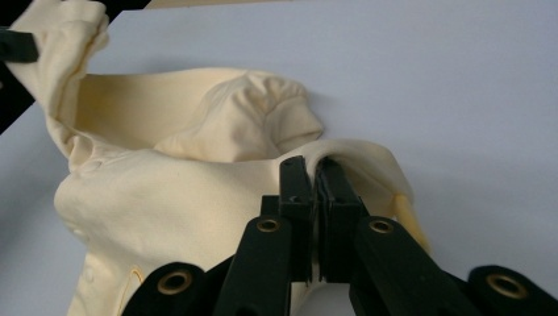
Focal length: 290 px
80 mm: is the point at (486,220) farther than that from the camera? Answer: yes
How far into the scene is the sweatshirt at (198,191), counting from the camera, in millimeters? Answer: roughly 129 mm
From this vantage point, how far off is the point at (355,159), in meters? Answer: roughly 0.112 m
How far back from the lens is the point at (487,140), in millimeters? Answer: roughly 183 mm
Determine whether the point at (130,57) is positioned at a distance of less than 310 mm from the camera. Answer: no
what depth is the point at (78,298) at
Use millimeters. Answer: roughly 227 mm
